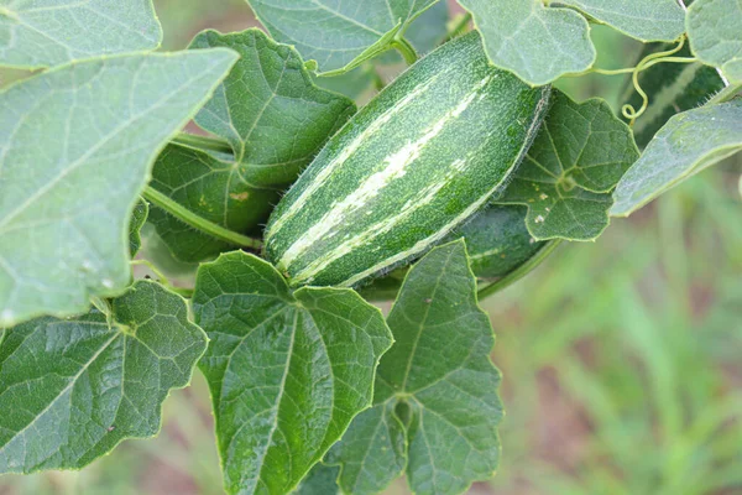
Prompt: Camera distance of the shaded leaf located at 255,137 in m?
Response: ~0.344 meters

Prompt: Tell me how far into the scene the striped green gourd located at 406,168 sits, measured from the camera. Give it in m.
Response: ~0.323 meters

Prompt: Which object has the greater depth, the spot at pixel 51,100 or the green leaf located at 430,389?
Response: the green leaf located at 430,389

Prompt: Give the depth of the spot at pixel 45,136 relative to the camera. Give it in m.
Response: ~0.278 meters

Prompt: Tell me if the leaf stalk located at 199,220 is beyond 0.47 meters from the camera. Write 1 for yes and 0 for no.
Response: 0

